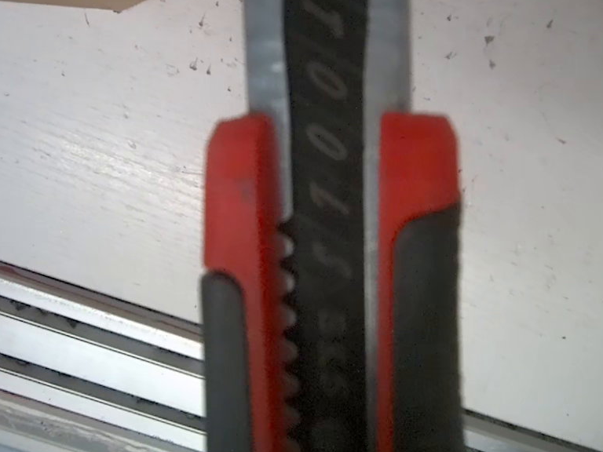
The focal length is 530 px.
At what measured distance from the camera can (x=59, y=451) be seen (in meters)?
0.30

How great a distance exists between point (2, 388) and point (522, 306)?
265mm

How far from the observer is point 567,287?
241 millimetres

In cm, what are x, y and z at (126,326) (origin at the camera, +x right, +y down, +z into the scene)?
(-8.5, 4.6, 27.4)

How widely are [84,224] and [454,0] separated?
19.2cm

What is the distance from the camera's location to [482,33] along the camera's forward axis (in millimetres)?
212

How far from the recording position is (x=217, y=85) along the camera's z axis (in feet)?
0.76

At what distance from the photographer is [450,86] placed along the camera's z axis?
0.22 meters

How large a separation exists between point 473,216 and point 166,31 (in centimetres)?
15.5

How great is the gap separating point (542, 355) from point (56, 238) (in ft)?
0.79

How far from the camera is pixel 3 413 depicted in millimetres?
295

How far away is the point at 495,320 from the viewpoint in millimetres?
251

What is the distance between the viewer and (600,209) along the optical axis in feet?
0.75

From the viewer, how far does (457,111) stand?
0.22 m

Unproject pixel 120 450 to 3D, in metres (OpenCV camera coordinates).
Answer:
(-0.093, 0.109, 0.295)

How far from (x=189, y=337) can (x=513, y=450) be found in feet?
0.57

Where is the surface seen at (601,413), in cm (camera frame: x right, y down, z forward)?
(15.2, 8.8, 26.0)

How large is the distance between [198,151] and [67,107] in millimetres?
60
